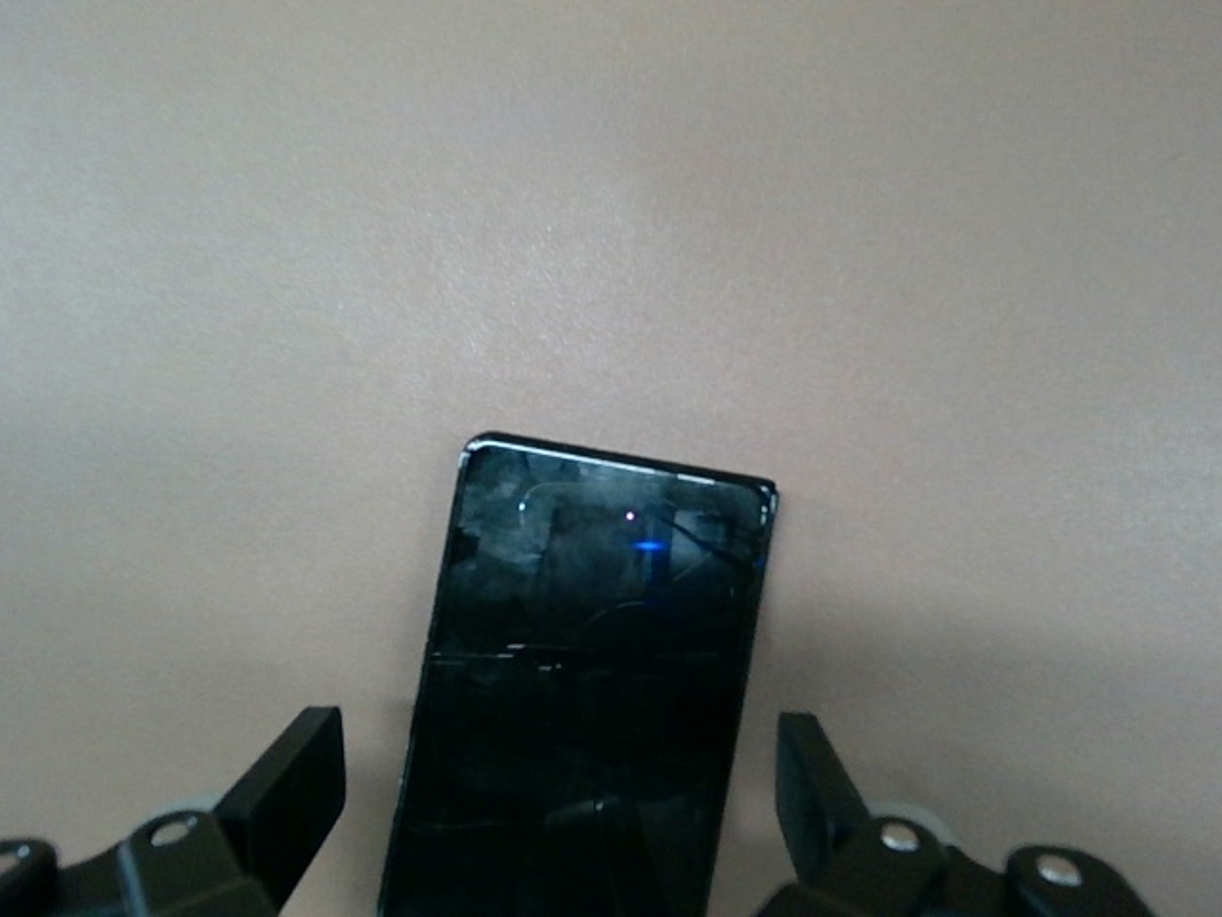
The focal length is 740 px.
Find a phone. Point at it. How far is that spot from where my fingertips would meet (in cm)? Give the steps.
Where the fingertips would meet: pixel (567, 730), depth ≈ 16.4 cm
Phone: pixel (583, 679), depth ≈ 16.5 cm
Ahead = object depth - fingertip depth = 16.5 - 16.4 = 0.1 cm
Right of the fingertips ≈ 0.4 cm
Down from the fingertips ≈ -1.1 cm
Straight-line distance = √(ahead² + right² + down²) = √(0.1² + 0.4² + (-1.1)²) = 1.2 cm
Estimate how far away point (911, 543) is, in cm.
17.0
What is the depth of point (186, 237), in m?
0.186
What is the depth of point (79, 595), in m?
0.184
